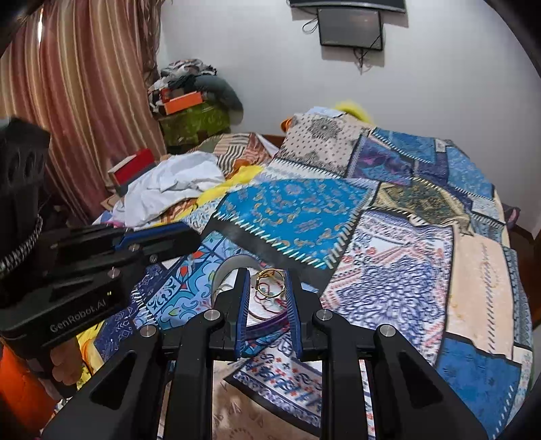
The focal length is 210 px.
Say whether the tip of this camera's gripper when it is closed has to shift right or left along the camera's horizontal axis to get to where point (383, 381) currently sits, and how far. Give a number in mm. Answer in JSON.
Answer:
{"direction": "right", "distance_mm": 39}

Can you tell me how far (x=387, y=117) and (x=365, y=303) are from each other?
4.555 ft

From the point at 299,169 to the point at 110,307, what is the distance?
1.834ft

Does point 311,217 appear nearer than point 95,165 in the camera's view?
Yes

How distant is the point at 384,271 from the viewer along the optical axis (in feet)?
0.736

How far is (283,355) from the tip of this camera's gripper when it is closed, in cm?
8.4

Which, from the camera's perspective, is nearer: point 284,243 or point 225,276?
point 225,276

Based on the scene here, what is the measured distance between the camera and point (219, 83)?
4.247ft

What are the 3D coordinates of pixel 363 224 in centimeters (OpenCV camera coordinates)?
(15.5, 0.1, 29.8)

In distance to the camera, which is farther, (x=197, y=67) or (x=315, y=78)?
(x=197, y=67)

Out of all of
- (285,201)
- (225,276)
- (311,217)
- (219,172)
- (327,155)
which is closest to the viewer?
(225,276)

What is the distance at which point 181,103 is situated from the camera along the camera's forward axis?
1.227 m

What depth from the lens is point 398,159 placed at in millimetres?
532

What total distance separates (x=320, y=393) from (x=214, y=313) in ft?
0.407

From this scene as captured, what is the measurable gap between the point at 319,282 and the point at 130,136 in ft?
6.000

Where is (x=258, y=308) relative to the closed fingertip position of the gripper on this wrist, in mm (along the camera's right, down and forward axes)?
(-6, 52, 77)

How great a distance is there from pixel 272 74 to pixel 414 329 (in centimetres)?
163.7

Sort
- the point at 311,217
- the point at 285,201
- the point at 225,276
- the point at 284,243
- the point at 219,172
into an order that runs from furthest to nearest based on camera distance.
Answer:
the point at 219,172 → the point at 285,201 → the point at 311,217 → the point at 284,243 → the point at 225,276

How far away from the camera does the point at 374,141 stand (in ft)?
1.841

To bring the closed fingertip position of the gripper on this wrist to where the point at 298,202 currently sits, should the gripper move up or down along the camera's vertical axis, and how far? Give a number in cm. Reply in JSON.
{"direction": "up", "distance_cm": 7.4}

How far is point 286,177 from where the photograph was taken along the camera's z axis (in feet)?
1.859

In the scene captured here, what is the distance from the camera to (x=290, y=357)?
15.4 centimetres

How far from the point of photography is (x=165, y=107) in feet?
3.947

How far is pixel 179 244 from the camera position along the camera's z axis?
12.7 cm

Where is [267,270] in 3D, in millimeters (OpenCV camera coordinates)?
(5, 53, 234)

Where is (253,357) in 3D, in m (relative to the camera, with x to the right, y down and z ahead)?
(-0.009, 0.123, 0.166)

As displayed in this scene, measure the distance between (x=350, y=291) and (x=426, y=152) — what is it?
26.20 inches
